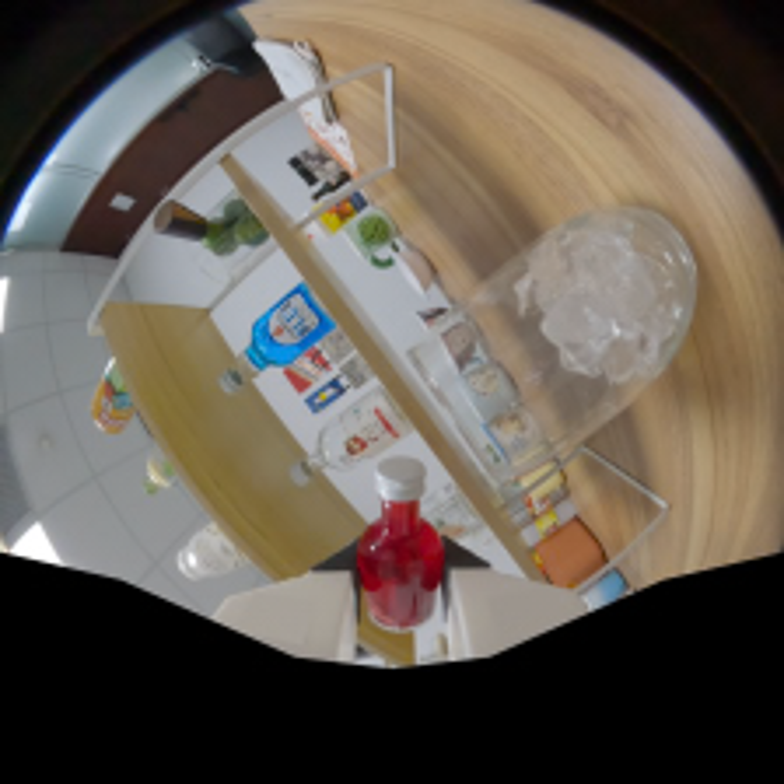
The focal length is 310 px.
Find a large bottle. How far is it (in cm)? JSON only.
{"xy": [372, 421], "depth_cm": 19.2}
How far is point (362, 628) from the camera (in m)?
0.227
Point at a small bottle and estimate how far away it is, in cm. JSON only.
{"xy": [397, 558], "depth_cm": 9.7}
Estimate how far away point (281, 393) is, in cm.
206.3
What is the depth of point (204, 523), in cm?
162.5
